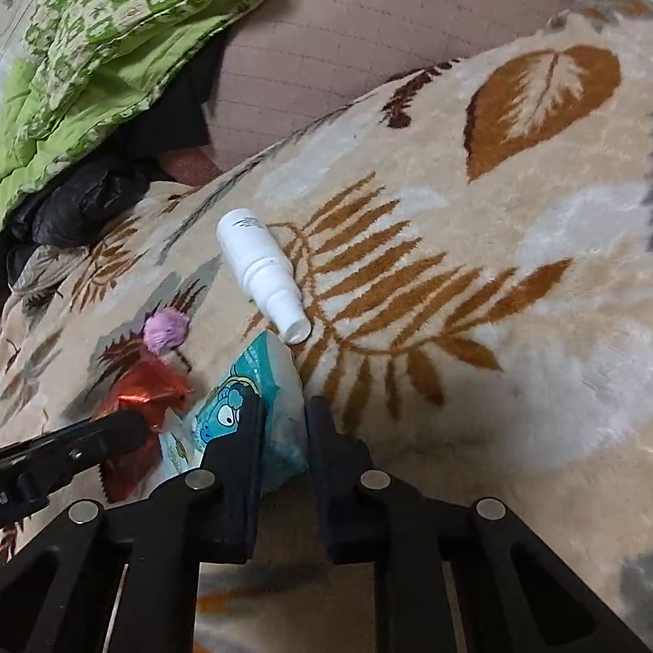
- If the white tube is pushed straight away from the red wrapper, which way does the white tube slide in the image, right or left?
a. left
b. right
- b
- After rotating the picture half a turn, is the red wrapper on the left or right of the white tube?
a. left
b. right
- b
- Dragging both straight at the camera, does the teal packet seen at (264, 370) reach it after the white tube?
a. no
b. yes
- a
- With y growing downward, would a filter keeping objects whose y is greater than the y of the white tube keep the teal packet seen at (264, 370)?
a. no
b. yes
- b
